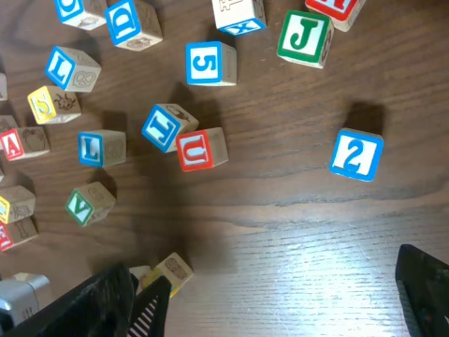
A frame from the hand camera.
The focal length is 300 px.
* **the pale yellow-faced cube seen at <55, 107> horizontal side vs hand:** Left.
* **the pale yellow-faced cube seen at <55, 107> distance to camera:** 29cm.
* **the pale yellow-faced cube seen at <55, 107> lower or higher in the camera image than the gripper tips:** Higher.
